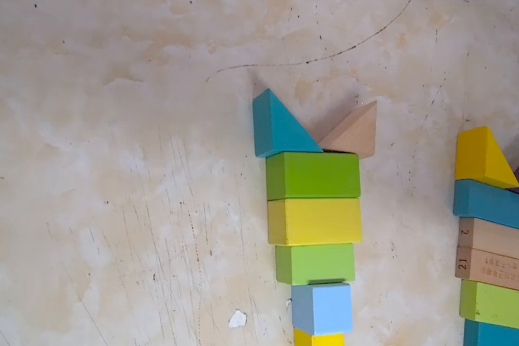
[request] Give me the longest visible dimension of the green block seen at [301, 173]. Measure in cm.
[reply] Around 6.7 cm, longest side.
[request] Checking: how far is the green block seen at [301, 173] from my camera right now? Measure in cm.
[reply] I'd say 27.1 cm.
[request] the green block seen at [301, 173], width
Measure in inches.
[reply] Somewhere near 1.2 in.
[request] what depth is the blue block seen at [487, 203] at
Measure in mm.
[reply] 343 mm or so.
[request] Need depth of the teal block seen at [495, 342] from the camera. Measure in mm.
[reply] About 331 mm from the camera.
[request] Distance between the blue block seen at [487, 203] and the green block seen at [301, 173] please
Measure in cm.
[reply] It's about 19.1 cm.
